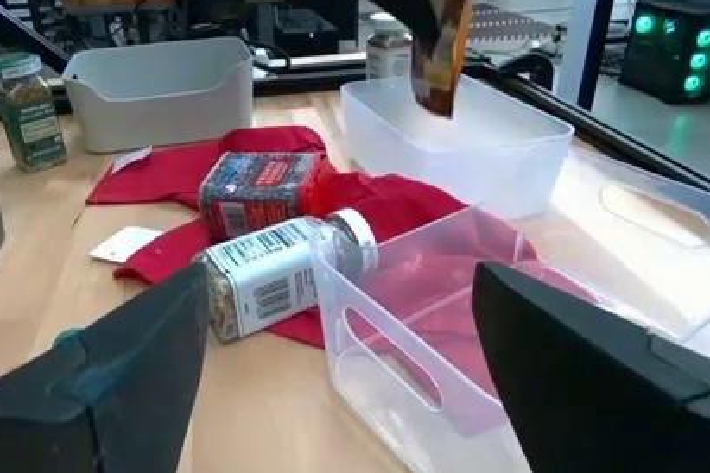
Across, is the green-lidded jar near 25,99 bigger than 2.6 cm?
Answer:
Yes
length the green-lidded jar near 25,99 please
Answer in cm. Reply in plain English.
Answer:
Lengthwise, the green-lidded jar near 25,99 comes in at around 11.5 cm.
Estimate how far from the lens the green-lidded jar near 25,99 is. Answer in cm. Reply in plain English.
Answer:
The estimated depth of the green-lidded jar near 25,99 from the camera is 53.3 cm.
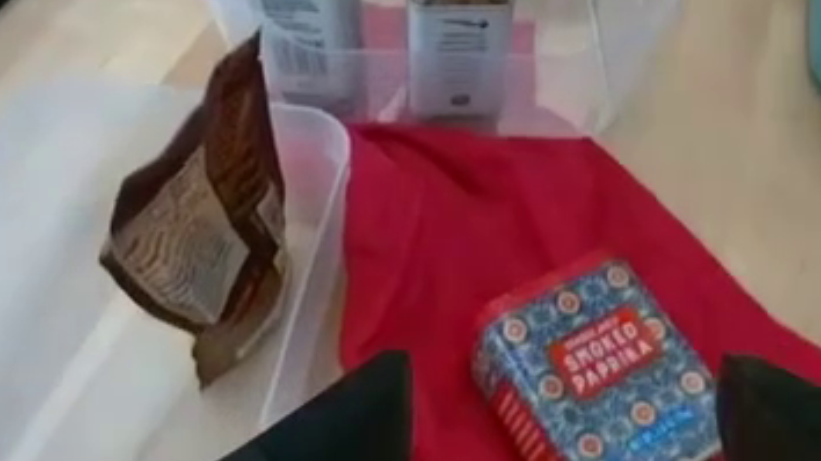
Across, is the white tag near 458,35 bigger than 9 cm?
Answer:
No
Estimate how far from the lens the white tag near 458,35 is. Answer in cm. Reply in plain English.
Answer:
The estimated depth of the white tag near 458,35 from the camera is 30.3 cm.
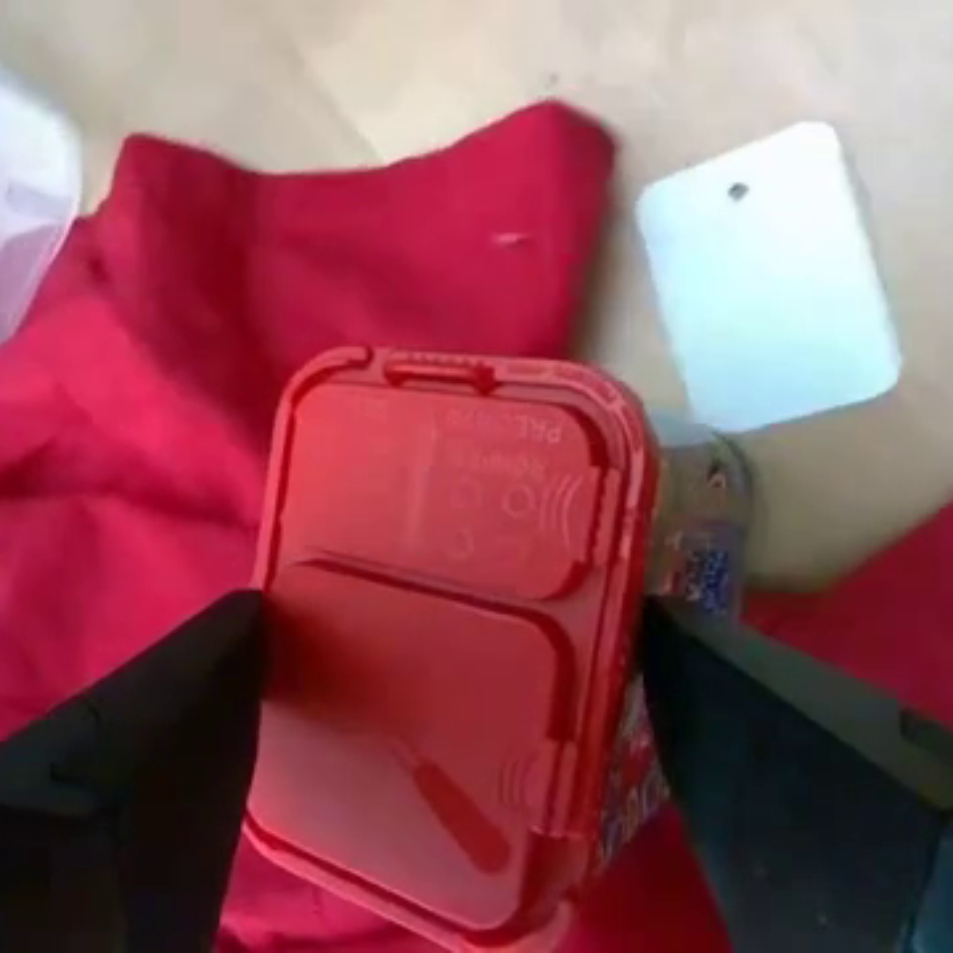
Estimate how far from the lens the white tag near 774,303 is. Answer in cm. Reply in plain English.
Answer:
The estimated depth of the white tag near 774,303 from the camera is 15.7 cm.
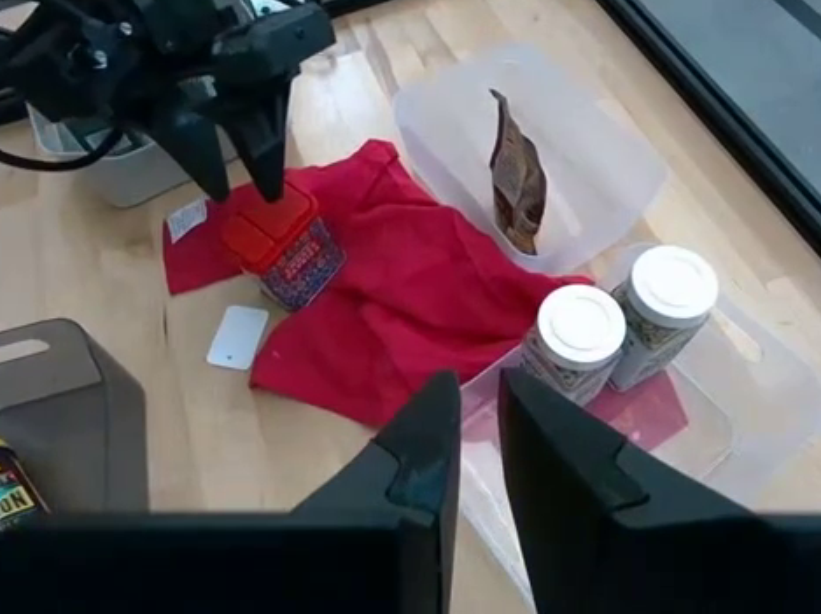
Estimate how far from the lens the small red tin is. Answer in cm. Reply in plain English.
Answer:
The estimated depth of the small red tin from the camera is 36.8 cm.
